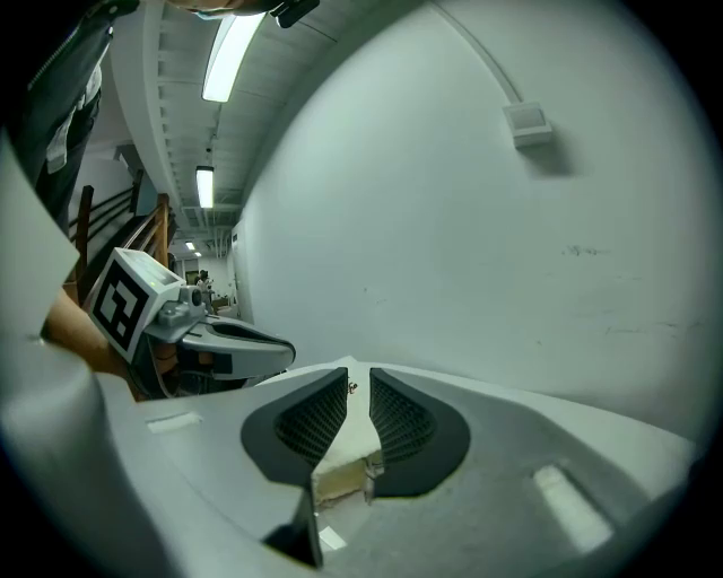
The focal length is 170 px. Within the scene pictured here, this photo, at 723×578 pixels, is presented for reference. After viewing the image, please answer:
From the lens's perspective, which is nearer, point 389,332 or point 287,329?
point 389,332

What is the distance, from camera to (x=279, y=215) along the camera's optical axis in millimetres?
1089

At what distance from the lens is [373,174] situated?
49.2 cm

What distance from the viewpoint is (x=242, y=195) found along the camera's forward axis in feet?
7.634

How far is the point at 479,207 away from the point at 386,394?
0.404 m

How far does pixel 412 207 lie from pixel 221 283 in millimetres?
5283

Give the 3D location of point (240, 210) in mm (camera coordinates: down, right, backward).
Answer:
(-1339, -2122, -2502)

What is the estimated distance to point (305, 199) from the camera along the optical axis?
0.811 meters

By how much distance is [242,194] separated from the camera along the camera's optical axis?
2.320 meters

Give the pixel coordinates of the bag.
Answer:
(342, 461)

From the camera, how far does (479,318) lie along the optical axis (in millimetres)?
339

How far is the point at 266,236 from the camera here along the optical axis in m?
1.368

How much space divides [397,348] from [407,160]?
0.559 m

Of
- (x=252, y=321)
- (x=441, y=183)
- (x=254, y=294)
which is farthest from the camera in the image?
(x=252, y=321)

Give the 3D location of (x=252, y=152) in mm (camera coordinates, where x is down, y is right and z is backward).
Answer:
(-1613, -1301, -1540)

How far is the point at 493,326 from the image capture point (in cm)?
31.8

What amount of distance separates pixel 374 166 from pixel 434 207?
0.844ft

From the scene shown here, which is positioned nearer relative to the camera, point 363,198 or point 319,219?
point 363,198
